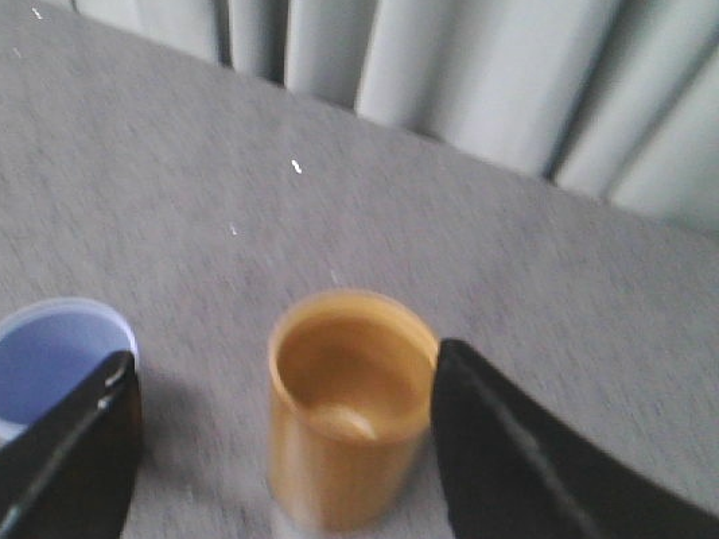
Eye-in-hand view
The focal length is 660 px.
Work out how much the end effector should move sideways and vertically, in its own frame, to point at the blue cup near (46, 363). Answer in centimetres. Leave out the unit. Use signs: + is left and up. [13.5, -13.5]
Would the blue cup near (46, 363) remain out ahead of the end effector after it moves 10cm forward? Yes
